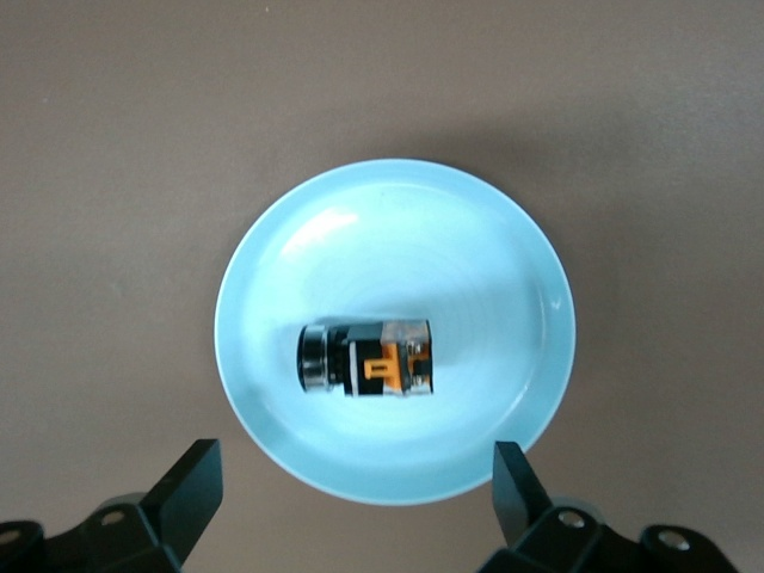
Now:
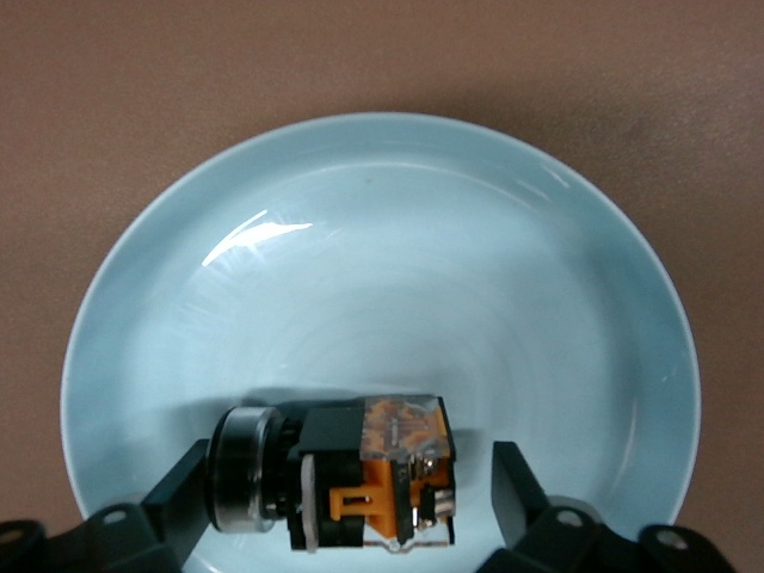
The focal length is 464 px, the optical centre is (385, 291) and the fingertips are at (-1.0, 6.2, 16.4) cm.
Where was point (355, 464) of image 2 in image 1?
[378, 347]
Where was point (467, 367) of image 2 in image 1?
[443, 302]
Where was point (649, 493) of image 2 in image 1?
[552, 375]
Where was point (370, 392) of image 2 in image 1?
[386, 317]
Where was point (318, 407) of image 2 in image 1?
[355, 325]
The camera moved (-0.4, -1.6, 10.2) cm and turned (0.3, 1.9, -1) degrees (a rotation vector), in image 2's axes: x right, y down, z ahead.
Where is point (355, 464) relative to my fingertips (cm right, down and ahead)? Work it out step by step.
Same point in image 1: (378, 347)
Lens distortion: small
Corrected for the turn = (378, 347) rotated by (-0.3, -1.9, 1) degrees = (362, 349)
Parallax in y = 349 - 464 = -115 px
Pixels from centre = 349 - 291 = 58 px
Depth = (focal length * move down - pixels from centre * move ahead) / parallax = (464 * (-1.6) - 58 * 10.2) / (-115) = (-742.4 - 591.6) / (-115) = -1334 / (-115) = 11.6 cm
Right of the camera = (x - centre x) * depth / focal length = (355 - 385) * 11.6 / 464 = -0.8 cm
Down from the camera = (y - centre y) * depth / focal length = (464 - 291) * 11.6 / 464 = 4.3 cm
From the fingertips = (right, down, depth) - fingertips = (-0.8, 4.3, 11.6) - (-1.0, 6.2, 16.4) = (0.2, -1.9, -4.8) cm
Between the fingers? no
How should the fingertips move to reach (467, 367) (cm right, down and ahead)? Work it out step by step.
Same point in image 1: (443, 302)
Lens distortion: small
Corrected for the turn = (443, 302) rotated by (-0.3, -1.9, 1) degrees = (427, 305)
Parallax in y = 305 - 367 = -62 px
Pixels from centre = 305 - 291 = 14 px
Depth = (focal length * move down - pixels from centre * move ahead) / parallax = (464 * (-1.6) - 14 * 10.2) / (-62) = (-742.4 - 142.8) / (-62) = -885.2 / (-62) = 14.3 cm
Right of the camera = (x - centre x) * depth / focal length = (467 - 385) * 14.3 / 464 = 2.5 cm
Down from the camera = (y - centre y) * depth / focal length = (367 - 291) * 14.3 / 464 = 2.3 cm
From the fingertips = (right, down, depth) - fingertips = (2.5, 2.3, 14.3) - (-1.0, 6.2, 16.4) = (3.5, -3.9, -2.1) cm
Between the fingers? no
